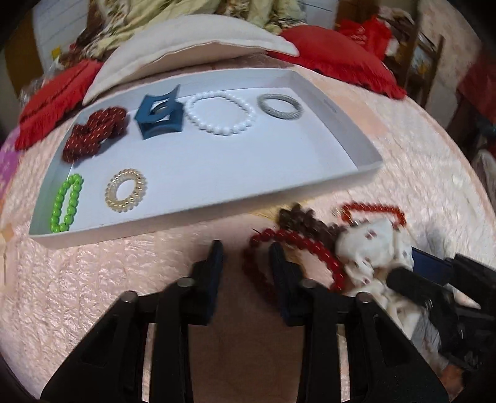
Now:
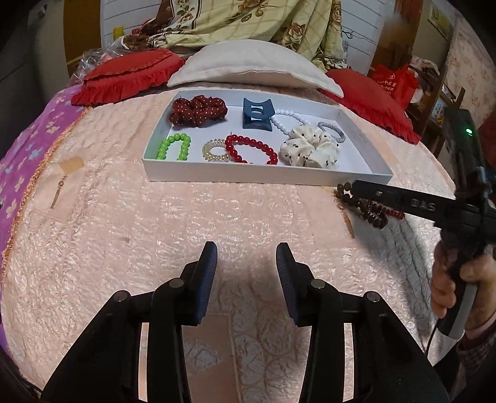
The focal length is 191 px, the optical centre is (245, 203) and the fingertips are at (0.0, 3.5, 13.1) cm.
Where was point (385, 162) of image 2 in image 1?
[367, 138]
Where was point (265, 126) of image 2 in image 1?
[171, 126]
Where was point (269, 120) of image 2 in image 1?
[181, 113]
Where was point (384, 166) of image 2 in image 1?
[369, 146]
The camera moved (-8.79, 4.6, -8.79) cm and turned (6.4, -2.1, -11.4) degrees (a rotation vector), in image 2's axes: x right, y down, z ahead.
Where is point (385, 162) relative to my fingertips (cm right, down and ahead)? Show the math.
Same point in image 1: (367, 138)
Lens distortion: too large to triangulate
Depth ≈ 23.8 cm
Right of the camera ≈ 22.3 cm
Down from the camera ≈ -6.4 cm
Offset = (right, down, depth) - fingertips = (22.3, -6.4, 23.8) - (0.0, 3.5, 13.1) = (22.3, -9.9, 10.7) cm
If I closed now, would that point be between the fingertips? no
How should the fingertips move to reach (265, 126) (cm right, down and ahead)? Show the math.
Same point in image 1: (171, 126)
Lens distortion: too large to triangulate
Depth ≈ 28.0 cm
Right of the camera ≈ 3.2 cm
Down from the camera ≈ -12.0 cm
Offset = (right, down, depth) - fingertips = (3.2, -12.0, 28.0) - (0.0, 3.5, 13.1) = (3.2, -15.5, 14.9) cm
If I closed now, would that point be between the fingertips? no
